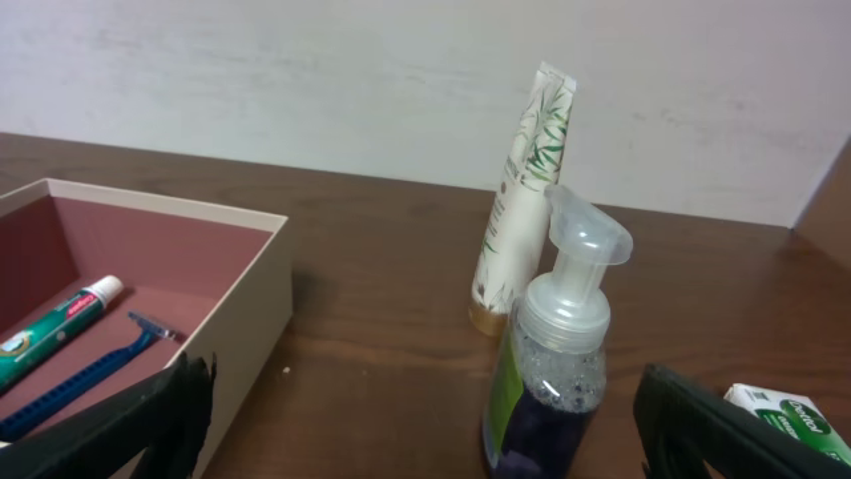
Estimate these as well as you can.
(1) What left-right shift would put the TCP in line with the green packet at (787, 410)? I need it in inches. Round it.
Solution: right: 10 in
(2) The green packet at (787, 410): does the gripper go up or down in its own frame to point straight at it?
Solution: down
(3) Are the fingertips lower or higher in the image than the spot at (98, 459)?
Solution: higher
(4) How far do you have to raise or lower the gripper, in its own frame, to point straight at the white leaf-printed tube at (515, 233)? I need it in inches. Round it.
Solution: down: 2 in
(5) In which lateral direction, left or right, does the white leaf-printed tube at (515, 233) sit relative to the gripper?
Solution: right
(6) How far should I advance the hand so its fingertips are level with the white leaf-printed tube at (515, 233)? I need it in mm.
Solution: around 210 mm
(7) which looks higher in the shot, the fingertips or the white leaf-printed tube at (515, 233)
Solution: the white leaf-printed tube at (515, 233)
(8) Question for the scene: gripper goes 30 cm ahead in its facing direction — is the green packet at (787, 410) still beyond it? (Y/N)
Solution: N
